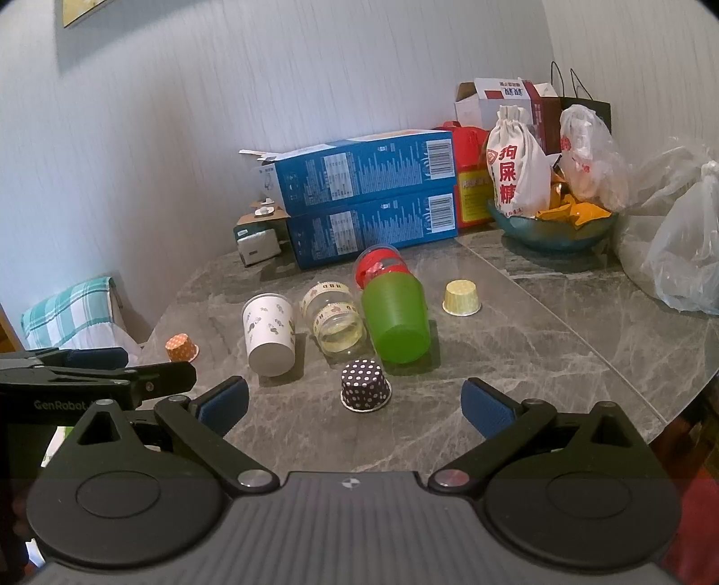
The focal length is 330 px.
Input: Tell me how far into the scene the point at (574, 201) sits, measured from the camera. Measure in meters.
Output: 0.466
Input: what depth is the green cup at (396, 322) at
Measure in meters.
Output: 0.316
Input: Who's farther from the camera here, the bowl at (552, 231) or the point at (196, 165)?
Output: point at (196, 165)
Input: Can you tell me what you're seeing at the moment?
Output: My gripper is open in front of a grey marbled surface holding several cups and small baking cups, with blue boxes, a bowl and plastic bags further back.
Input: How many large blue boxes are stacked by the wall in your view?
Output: There are two large blue boxes.
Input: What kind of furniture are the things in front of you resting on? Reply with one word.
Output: Table
